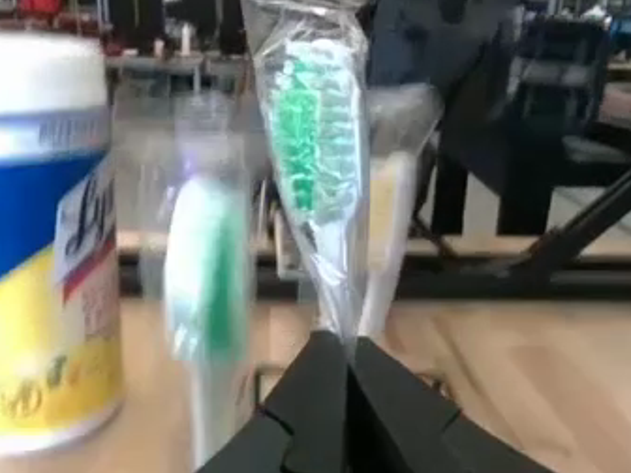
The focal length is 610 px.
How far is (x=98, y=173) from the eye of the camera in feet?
1.01

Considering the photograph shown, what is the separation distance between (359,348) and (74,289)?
24.4 centimetres

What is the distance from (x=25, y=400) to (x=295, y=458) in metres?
0.29

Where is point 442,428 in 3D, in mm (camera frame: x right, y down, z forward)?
(15, 22, 71)

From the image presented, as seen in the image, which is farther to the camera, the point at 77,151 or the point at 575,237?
the point at 575,237

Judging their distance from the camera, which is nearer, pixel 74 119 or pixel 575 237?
pixel 74 119

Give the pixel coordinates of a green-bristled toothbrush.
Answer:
(308, 117)

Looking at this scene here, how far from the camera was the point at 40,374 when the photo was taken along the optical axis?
0.997ft

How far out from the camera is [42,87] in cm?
27.8

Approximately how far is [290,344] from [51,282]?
0.801ft

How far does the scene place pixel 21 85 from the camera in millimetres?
272

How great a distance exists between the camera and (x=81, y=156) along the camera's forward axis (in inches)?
11.72

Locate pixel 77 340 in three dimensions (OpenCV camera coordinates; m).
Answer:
(-0.125, 0.055, 0.313)

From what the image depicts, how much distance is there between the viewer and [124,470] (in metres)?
0.34

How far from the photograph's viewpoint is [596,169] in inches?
37.78

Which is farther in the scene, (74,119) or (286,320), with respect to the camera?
(286,320)

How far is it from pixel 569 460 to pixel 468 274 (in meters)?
0.25

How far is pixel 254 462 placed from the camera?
6.2 cm
